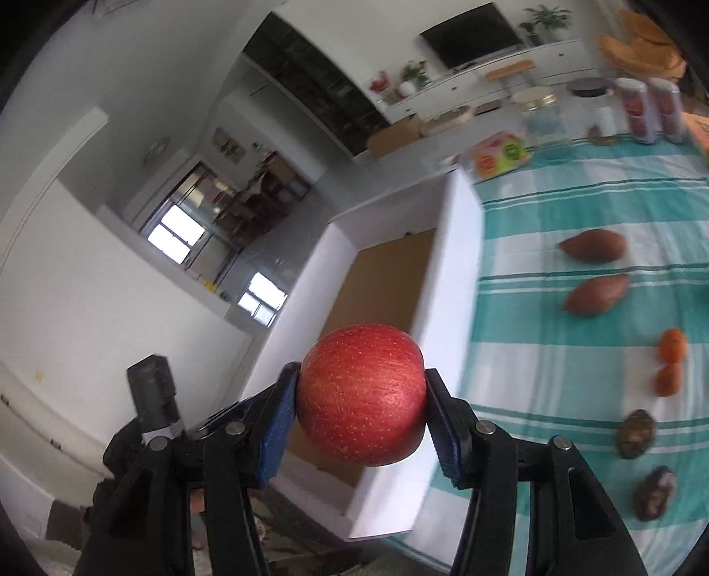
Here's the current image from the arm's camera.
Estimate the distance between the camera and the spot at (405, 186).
0.43 m.
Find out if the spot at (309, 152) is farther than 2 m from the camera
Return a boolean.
True
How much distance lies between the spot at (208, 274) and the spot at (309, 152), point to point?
2.89 m.
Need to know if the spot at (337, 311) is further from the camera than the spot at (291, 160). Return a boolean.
False
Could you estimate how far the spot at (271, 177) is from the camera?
3.75 m.
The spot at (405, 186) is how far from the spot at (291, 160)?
4.17 m.
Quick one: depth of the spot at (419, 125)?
2.32 m.
